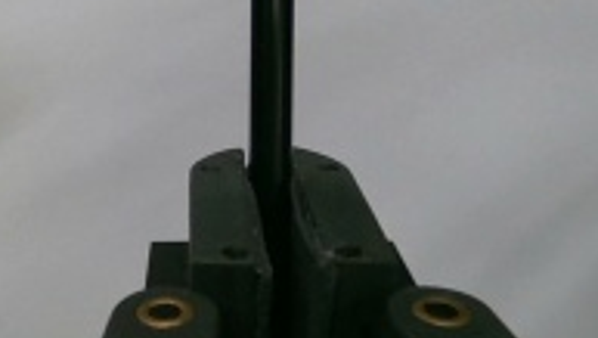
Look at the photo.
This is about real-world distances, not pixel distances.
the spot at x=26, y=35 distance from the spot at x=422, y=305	0.26 m.
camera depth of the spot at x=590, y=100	0.28 m.
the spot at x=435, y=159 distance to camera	0.25 m.
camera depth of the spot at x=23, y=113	0.25 m.
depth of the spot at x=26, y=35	0.28 m.
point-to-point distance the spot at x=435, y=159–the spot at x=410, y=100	0.03 m.
